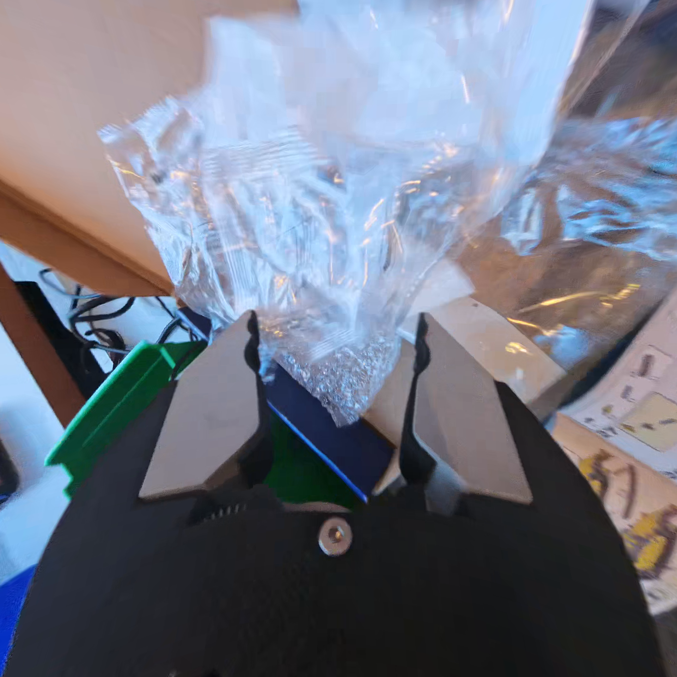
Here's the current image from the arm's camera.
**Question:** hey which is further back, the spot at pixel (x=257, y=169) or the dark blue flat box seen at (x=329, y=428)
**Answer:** the dark blue flat box seen at (x=329, y=428)

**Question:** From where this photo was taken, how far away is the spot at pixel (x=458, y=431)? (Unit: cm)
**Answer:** about 7.3 centimetres

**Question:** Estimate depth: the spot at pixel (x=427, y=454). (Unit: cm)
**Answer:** about 6.8 centimetres

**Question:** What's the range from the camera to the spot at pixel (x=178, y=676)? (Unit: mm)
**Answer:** about 37 millimetres

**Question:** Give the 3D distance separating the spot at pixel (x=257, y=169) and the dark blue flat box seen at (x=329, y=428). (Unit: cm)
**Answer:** about 18.5 centimetres

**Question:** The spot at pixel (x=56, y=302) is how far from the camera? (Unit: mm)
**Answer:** about 383 millimetres

